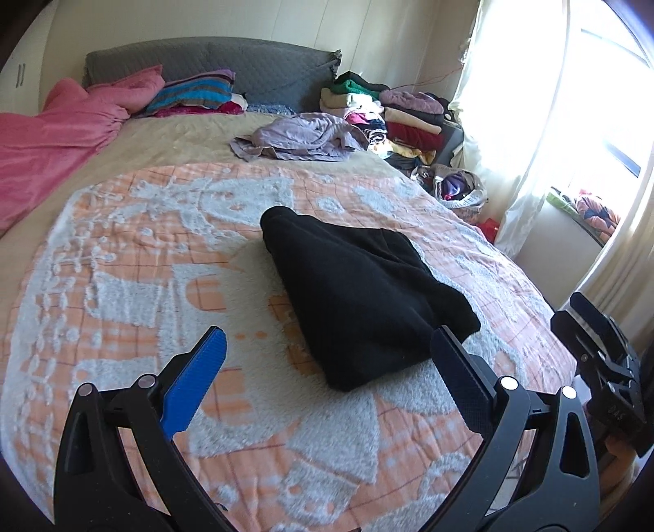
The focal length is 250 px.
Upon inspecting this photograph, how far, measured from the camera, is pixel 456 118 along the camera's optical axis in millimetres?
1684

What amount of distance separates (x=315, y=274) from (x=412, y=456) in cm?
20.4

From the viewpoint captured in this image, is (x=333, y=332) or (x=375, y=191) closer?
(x=333, y=332)

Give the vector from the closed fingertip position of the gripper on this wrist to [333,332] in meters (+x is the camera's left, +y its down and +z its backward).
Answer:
(-0.006, 0.024, -0.073)

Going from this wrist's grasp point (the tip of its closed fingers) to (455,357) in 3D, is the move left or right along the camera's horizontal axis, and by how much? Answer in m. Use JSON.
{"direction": "right", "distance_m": 0.050}

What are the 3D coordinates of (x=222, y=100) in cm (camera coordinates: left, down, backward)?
(66.6, -102.4, -127.7)

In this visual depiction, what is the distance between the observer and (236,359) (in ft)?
0.703

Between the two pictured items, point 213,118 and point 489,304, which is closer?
point 489,304

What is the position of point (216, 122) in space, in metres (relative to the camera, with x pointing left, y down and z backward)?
(0.559, -0.704, -1.056)

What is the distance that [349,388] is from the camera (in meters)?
0.207

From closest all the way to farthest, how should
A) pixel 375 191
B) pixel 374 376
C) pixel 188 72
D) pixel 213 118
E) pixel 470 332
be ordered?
1. pixel 374 376
2. pixel 470 332
3. pixel 375 191
4. pixel 213 118
5. pixel 188 72

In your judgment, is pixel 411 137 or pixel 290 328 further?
pixel 411 137

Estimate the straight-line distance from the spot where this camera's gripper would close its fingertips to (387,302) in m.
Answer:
0.116

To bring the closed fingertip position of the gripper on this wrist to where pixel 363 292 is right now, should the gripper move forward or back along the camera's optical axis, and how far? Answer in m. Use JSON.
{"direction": "forward", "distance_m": 0.104}

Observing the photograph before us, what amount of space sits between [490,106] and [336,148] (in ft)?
4.972

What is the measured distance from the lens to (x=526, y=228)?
1.253 metres

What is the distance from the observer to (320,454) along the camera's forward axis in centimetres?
16.0

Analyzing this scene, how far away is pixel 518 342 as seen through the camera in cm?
30.2

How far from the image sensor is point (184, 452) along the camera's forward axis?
0.424ft

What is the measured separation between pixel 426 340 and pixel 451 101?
2246 millimetres

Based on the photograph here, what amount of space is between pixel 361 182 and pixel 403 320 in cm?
50.4

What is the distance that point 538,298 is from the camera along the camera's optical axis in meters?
0.430

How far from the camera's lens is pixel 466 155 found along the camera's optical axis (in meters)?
1.648

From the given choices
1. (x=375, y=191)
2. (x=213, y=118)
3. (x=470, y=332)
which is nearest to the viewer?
(x=470, y=332)

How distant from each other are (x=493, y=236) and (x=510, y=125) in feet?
2.732

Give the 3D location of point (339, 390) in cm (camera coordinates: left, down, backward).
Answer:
(-1.2, 11.9, -21.0)

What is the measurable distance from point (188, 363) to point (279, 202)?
429 mm
